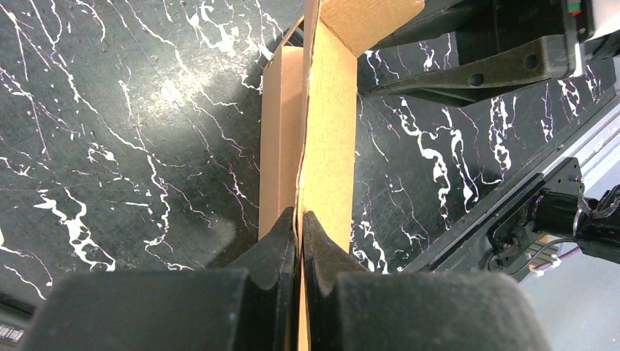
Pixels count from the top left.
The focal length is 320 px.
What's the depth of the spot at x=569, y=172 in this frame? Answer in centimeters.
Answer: 47.7
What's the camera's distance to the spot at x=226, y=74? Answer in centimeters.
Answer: 27.7
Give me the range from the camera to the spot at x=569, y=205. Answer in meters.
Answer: 0.413
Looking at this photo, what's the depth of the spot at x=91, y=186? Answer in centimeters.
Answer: 25.0
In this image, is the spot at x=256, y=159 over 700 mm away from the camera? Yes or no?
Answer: No.
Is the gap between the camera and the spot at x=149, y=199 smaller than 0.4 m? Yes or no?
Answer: Yes.
